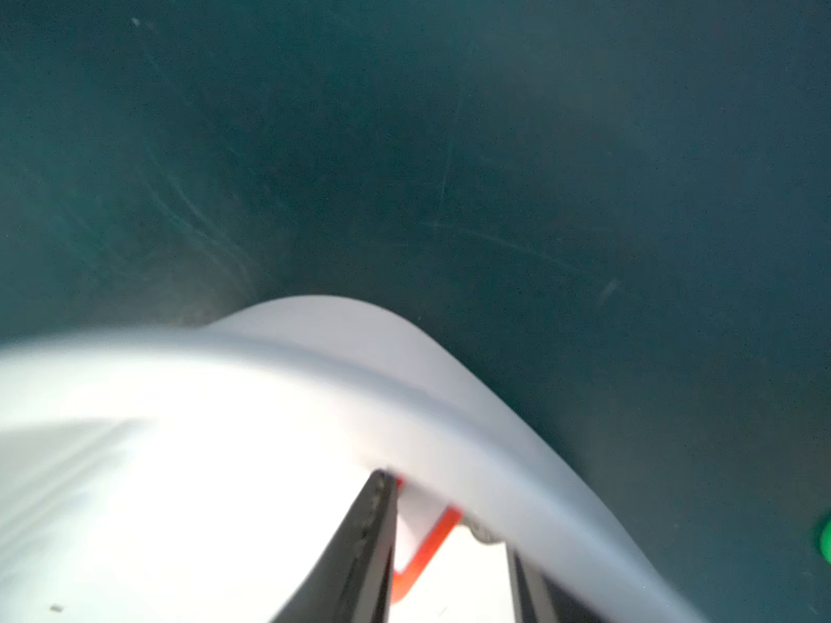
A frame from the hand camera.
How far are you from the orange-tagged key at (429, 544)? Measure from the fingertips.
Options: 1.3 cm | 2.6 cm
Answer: 1.3 cm
